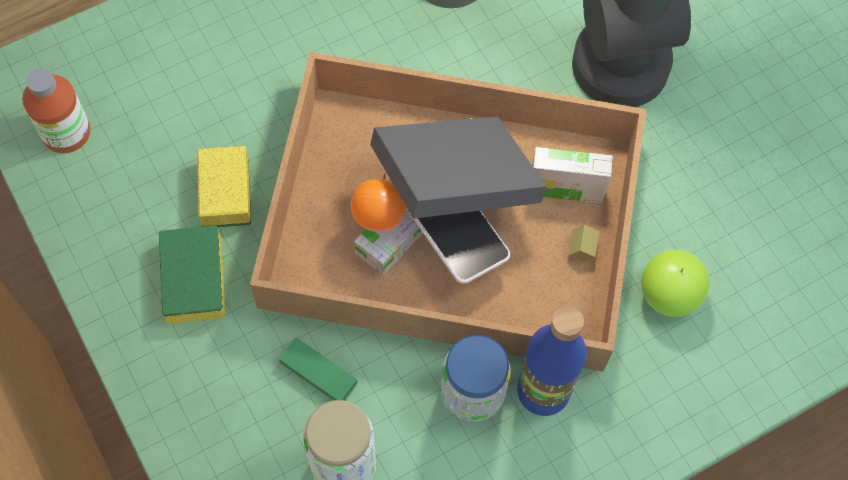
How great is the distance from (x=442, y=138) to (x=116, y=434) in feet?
3.814

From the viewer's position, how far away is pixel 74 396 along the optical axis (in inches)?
94.15

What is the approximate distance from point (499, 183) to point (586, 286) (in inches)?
6.76

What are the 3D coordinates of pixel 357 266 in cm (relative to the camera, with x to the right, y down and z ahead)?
(-7.7, 3.1, 150.8)

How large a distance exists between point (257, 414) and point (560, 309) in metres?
0.390

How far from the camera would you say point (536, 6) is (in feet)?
5.431

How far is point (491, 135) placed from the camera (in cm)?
149.6

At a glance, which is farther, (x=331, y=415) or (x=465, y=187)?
(x=465, y=187)

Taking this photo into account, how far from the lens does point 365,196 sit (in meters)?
1.437

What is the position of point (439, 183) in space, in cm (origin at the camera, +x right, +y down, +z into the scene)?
(1.7, -6.1, 140.9)

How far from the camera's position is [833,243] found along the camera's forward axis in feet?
5.028

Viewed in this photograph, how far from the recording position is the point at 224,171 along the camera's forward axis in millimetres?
1516

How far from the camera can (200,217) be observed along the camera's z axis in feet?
4.916

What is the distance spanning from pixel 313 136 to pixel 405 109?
0.117 meters

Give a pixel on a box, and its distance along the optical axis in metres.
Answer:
(573, 174), 1.483 metres

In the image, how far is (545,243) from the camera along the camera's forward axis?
1.523m

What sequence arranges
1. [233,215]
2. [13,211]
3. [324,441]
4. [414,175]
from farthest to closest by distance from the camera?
[13,211] → [233,215] → [414,175] → [324,441]

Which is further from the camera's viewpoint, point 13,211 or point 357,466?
point 13,211
